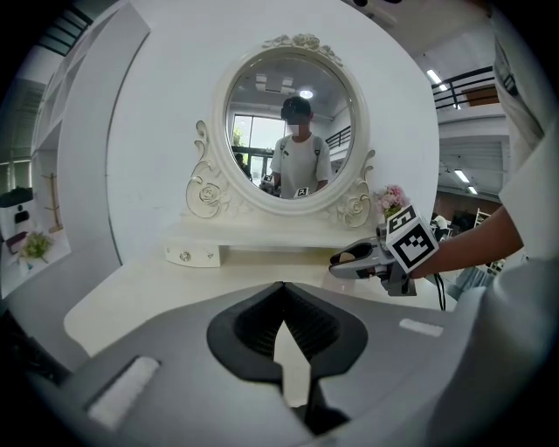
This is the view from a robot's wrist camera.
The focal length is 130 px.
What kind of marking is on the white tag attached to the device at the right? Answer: A black-and-white square marker pattern
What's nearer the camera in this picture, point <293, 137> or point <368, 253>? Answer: point <368, 253>
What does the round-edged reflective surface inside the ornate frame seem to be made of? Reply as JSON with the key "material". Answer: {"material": "glass"}
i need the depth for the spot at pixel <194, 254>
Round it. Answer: 31cm
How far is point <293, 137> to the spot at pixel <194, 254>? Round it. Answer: 47cm
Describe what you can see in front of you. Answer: A white dressing table with an ornate mirror stands against a white wall, with a person in a cap and white T-shirt reflected in it and a hand-held gripper reaching in from the right.
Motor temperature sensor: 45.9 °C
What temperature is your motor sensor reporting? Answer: 45.9 °C
